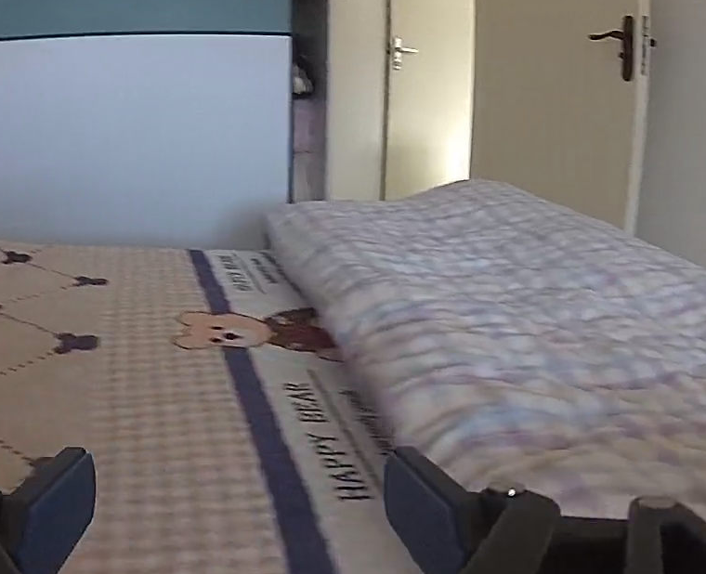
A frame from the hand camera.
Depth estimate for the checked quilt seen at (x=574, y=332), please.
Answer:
~0.702m
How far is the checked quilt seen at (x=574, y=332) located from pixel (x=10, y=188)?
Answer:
~1.415m
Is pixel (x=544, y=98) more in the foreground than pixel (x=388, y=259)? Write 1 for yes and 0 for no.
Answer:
0
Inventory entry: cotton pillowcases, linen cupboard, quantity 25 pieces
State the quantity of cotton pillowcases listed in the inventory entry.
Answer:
25 pieces
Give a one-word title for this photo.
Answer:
Bedroom
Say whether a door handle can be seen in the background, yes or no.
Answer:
Yes, it can
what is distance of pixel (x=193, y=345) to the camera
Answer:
~0.811m
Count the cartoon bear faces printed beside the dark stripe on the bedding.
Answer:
One
